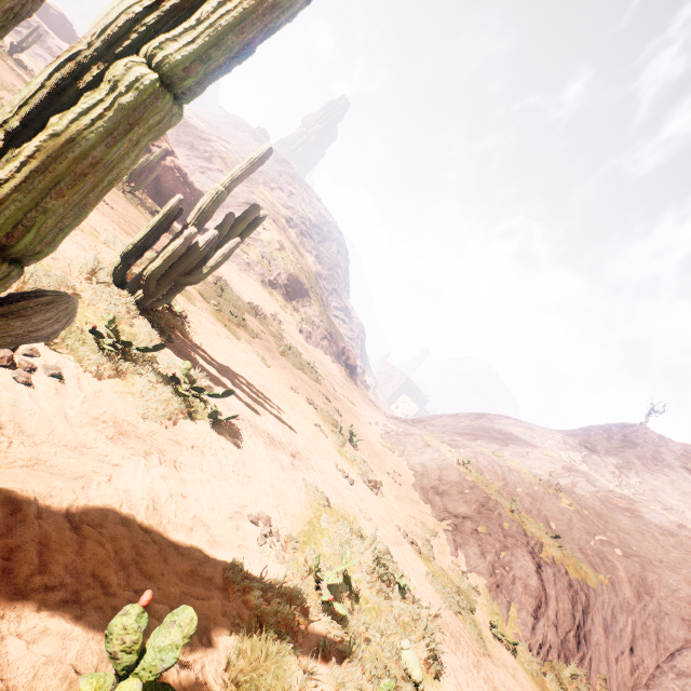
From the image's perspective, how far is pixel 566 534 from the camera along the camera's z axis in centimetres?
1484

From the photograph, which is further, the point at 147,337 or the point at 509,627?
the point at 509,627

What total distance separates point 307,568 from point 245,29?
472 cm

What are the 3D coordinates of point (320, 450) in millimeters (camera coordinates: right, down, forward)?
(-647, 2683, 8805)

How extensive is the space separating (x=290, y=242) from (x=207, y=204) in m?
49.8

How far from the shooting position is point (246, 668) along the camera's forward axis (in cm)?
251

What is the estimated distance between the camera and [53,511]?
2.30 metres

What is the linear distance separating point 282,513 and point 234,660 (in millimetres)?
2283

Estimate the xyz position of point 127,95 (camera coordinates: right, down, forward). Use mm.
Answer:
(-991, -1138, 1573)

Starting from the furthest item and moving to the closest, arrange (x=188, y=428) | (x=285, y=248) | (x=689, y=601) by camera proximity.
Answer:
(x=285, y=248) > (x=689, y=601) > (x=188, y=428)

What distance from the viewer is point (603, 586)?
12.2 metres

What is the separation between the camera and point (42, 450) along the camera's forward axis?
8.55 feet

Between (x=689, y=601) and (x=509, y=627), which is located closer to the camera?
(x=509, y=627)

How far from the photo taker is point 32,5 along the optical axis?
1322mm

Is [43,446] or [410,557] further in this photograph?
[410,557]

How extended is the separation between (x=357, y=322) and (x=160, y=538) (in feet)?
240

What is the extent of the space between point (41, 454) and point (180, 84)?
269 centimetres

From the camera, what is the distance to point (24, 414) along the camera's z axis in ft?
9.02

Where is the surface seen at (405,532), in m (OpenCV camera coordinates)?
(1.57, 4.90, 9.03)

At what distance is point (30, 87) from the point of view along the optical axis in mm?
1736

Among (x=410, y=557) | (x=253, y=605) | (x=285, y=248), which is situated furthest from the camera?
(x=285, y=248)

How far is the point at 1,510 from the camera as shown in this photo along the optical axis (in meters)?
2.05

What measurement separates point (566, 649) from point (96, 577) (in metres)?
12.8
